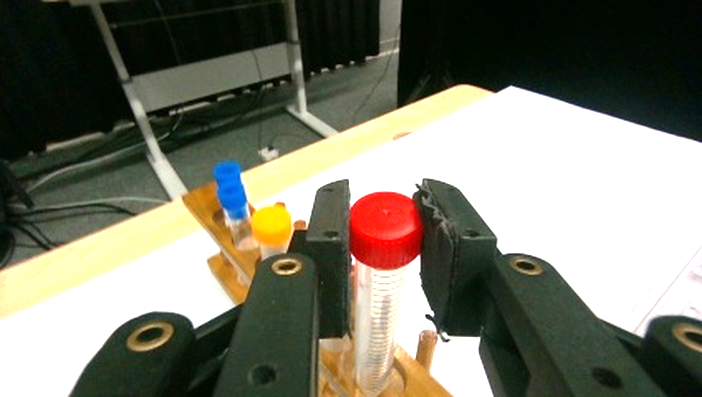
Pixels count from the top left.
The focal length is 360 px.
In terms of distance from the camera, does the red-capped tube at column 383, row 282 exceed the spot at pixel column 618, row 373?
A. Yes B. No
A.
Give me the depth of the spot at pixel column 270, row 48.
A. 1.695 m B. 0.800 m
A.
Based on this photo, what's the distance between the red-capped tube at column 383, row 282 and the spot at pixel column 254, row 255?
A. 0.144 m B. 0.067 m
A.
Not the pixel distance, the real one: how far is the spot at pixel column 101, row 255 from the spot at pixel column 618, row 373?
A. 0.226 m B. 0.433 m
B.
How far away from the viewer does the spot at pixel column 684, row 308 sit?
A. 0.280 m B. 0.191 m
A.
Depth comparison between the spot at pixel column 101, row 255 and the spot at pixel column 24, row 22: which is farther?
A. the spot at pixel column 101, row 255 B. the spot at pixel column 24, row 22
B.
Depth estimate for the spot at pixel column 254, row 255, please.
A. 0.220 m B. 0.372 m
A.
